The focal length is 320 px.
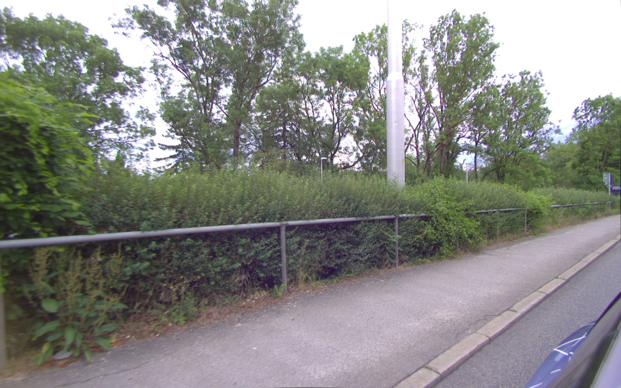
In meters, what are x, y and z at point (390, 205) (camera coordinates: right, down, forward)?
(1.53, 0.26, 5.87)

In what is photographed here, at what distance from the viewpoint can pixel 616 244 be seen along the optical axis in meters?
9.04

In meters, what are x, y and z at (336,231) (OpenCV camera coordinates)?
(0.48, 0.63, 5.07)

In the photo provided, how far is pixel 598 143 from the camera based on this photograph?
40.9 metres

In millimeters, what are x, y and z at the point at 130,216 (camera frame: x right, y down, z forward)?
(-1710, 244, 3116)

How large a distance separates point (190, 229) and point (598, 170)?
53803 mm

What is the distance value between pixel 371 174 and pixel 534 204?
7.19 meters

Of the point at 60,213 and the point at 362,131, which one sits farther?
the point at 362,131

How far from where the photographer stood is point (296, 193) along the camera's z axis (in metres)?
4.70

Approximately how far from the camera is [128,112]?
31217mm

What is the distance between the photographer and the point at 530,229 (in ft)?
36.3

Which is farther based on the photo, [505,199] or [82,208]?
[505,199]

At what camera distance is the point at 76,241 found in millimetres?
2694

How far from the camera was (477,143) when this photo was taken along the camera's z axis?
3931 centimetres

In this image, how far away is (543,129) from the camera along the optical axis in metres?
42.5

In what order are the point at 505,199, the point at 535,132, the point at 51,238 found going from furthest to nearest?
the point at 535,132
the point at 505,199
the point at 51,238

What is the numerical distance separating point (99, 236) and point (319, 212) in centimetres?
275

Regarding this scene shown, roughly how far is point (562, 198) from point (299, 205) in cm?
1431

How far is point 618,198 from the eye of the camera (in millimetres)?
24311

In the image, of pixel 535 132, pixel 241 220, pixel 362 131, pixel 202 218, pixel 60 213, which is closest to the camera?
pixel 60 213

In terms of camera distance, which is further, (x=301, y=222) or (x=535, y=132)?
(x=535, y=132)

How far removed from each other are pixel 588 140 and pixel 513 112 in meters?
15.1

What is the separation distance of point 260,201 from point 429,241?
4.22m
